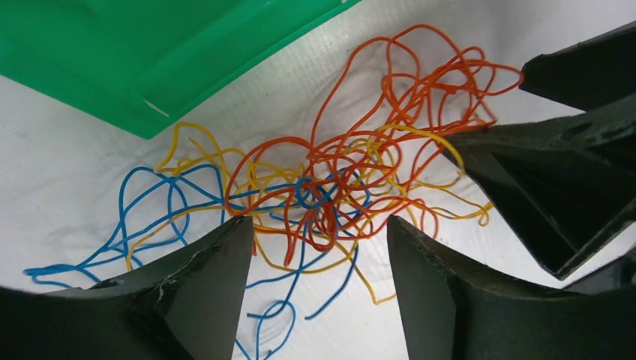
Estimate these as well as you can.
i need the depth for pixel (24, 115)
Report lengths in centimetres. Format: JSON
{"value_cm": 15.5}
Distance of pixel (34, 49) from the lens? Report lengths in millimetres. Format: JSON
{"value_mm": 88}
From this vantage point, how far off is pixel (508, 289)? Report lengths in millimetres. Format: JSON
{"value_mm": 65}
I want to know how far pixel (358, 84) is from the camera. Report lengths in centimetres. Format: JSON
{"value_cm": 18.3}
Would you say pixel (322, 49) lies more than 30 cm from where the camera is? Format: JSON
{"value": false}
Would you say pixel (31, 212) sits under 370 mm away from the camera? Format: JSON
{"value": true}
